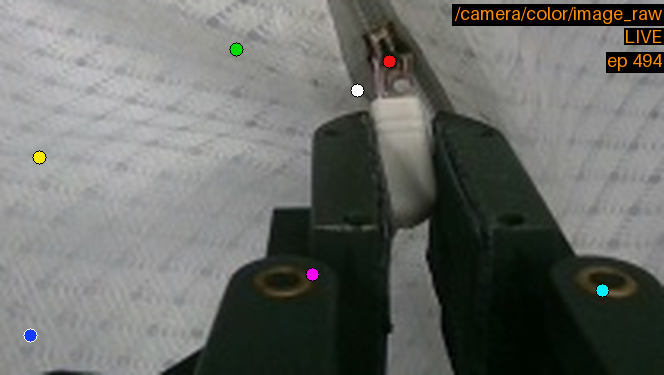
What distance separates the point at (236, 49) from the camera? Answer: 11.2 centimeters
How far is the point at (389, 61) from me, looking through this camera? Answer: 9.6 centimeters
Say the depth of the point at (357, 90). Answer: 10.6 centimeters
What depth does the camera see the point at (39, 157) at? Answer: 13.4 centimeters
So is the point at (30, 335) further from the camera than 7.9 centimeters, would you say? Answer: yes
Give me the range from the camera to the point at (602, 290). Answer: 6.6 centimeters
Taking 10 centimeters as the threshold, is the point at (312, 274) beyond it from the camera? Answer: no
